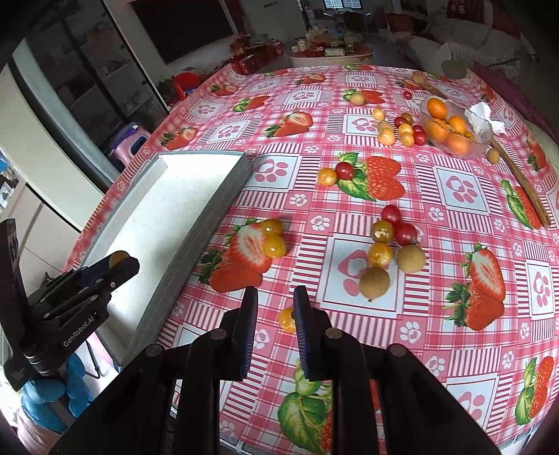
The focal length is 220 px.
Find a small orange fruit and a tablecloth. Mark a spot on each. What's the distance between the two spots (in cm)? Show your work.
Small orange fruit: pixel (287, 320), depth ≈ 16.9 cm
Tablecloth: pixel (349, 195), depth ≈ 22.1 cm
Difference across the image ≈ 13.5 cm
Depth difference = 22.1 - 16.9 = 5.2 cm
Straight-line distance = √(difference across the image² + depth difference²) = √(13.5² + 5.2²) = 14.5 cm
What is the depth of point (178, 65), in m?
1.725
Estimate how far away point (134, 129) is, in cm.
107.8
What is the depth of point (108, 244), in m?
0.291
